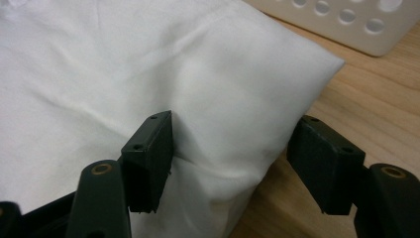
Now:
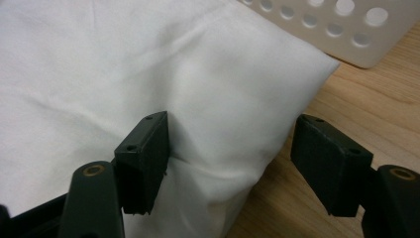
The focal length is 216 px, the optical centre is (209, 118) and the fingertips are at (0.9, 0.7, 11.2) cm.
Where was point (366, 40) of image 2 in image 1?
[378, 26]
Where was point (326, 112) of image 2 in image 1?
[337, 99]
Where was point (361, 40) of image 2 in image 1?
[373, 27]
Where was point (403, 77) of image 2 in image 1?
[415, 65]
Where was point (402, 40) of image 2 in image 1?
[414, 28]
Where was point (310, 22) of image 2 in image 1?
[322, 10]
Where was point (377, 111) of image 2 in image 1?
[389, 98]
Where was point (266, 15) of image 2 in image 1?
[276, 6]
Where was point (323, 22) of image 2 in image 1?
[335, 9]
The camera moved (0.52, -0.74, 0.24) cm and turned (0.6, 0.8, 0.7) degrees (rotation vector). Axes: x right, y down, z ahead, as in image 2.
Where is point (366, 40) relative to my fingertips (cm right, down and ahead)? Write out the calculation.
Match in image 1: (378, 26)
Lens distortion: small
Corrected for the turn = (378, 26) rotated by (-0.6, -0.8, -0.7) degrees = (371, 28)
Parallax in y = 28 − 40 = -12 px
Pixels from centre = 28 − 118 = -90 px
Depth = (focal length × move down − pixels from centre × move ahead) / parallax = (216 × (-0.74) − (-90) × 0.24) / (-12) = (-159.84 − (-21.6)) / (-12) = -138.24 / (-12) = 11.5 cm
Right of the camera = (x − centre x) × depth / focal length = (366 − 209) × 11.5 / 216 = 8.4 cm
Down from the camera = (y − centre y) × depth / focal length = (40 − 118) × 11.5 / 216 = -4.2 cm
Offset = (right, down, depth) − fingertips = (8.4, -4.2, 11.5) − (0.9, 0.7, 11.2) = (7.5, -4.9, 0.3) cm
Is that point where the fingertips would close? no
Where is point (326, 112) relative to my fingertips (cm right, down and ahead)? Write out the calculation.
Match in image 1: (337, 99)
Lens distortion: small
Corrected for the turn = (337, 99) rotated by (-0.6, -0.8, -0.7) degrees = (333, 100)
Parallax in y = 100 − 112 = -12 px
Pixels from centre = 100 − 118 = -18 px
Depth = (focal length × move down − pixels from centre × move ahead) / parallax = (216 × (-0.74) − (-18) × 0.24) / (-12) = (-159.84 − (-4.32)) / (-12) = -155.52 / (-12) = 13.0 cm
Right of the camera = (x − centre x) × depth / focal length = (326 − 209) × 13.0 / 216 = 7.0 cm
Down from the camera = (y − centre y) × depth / focal length = (112 − 118) × 13.0 / 216 = -0.4 cm
Offset = (right, down, depth) − fingertips = (7.0, -0.4, 13.0) − (0.9, 0.7, 11.2) = (6.1, -1.1, 1.8) cm
Is that point where the fingertips would close? no
